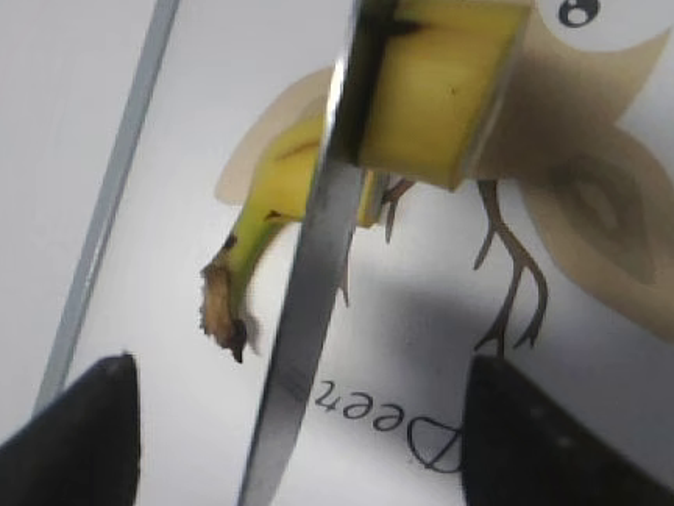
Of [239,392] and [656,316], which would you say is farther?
[239,392]

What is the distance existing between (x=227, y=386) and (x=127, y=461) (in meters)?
0.128

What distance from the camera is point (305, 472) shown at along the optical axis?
0.772 feet

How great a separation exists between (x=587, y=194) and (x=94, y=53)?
0.547ft

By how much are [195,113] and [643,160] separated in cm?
13.5

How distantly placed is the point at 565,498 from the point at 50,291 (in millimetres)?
213

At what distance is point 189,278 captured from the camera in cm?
24.4

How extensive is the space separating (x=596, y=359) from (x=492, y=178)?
5.8 centimetres

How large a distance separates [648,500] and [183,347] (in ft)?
0.592

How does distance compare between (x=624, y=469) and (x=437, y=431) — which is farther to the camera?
(x=437, y=431)

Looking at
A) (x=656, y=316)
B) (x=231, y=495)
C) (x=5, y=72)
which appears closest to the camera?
(x=656, y=316)

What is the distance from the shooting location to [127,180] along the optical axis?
25.0cm

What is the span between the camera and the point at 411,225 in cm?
23.0

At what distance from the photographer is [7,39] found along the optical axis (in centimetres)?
26.5

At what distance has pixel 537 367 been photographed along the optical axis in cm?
22.3

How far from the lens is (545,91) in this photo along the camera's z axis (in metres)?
0.224

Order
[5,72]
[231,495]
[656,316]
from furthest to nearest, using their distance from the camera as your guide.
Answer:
[5,72]
[231,495]
[656,316]

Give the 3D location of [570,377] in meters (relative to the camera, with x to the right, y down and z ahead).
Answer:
(0.064, 0.034, 0.221)

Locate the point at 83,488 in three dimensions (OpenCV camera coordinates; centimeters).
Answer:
(-3.1, 2.9, 9.5)

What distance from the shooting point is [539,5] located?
22.5cm

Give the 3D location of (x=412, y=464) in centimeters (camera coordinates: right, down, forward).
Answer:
(2.2, 6.1, 22.9)

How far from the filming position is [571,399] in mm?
221

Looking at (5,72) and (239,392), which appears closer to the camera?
(239,392)
